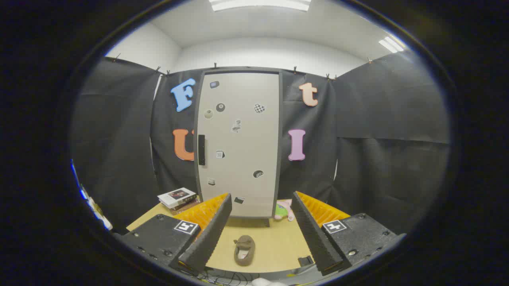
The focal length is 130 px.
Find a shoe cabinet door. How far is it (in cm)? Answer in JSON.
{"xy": [238, 143], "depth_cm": 55.5}
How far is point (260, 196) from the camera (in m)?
0.58
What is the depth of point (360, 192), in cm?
73.7
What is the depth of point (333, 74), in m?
1.10
